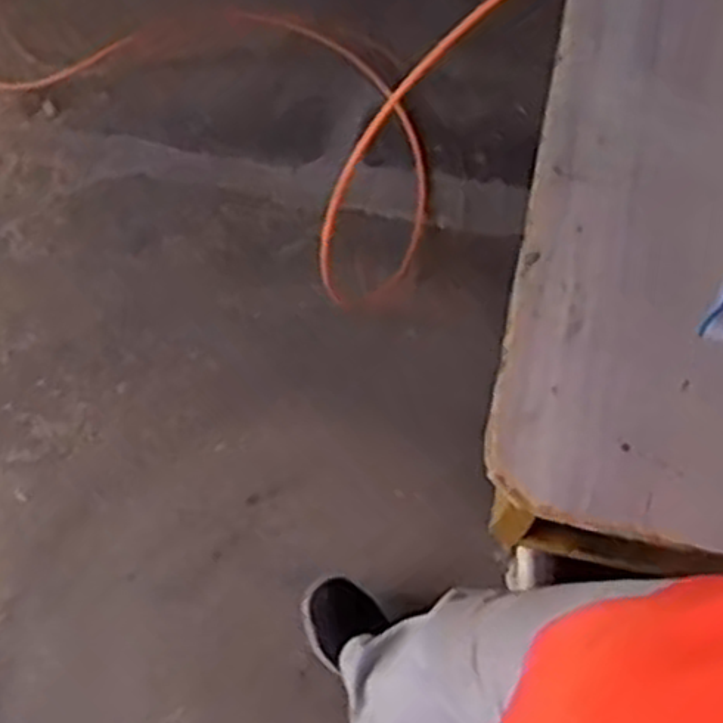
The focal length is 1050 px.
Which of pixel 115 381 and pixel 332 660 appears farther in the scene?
pixel 115 381

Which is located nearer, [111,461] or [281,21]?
[111,461]

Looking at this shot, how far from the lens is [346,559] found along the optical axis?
163.4 cm

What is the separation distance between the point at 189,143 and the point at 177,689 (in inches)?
38.46

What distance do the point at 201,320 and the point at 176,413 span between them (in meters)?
0.170

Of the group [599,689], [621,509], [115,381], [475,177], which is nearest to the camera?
[599,689]

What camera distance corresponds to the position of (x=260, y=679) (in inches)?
60.15

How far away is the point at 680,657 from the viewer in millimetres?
440

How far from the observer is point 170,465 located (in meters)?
1.672

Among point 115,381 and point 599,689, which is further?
point 115,381

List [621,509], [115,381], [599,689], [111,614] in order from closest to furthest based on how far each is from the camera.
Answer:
[599,689] → [621,509] → [111,614] → [115,381]

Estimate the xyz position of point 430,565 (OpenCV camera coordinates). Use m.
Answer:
(0.107, 0.316, 1.642)

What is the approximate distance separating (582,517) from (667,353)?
6.60 inches

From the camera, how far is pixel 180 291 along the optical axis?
5.937 ft

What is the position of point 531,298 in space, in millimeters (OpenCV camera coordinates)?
(153, -56, 935)

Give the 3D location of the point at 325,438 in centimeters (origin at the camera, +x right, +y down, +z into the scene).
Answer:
(-5.7, 12.3, 169.4)

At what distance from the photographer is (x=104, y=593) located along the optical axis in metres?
1.582

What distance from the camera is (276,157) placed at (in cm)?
199.5

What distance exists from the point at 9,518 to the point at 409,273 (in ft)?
2.371

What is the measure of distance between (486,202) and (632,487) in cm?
110.6

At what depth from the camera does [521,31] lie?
6.070 feet

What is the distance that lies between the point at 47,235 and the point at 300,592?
762 millimetres

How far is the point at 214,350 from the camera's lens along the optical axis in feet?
5.771
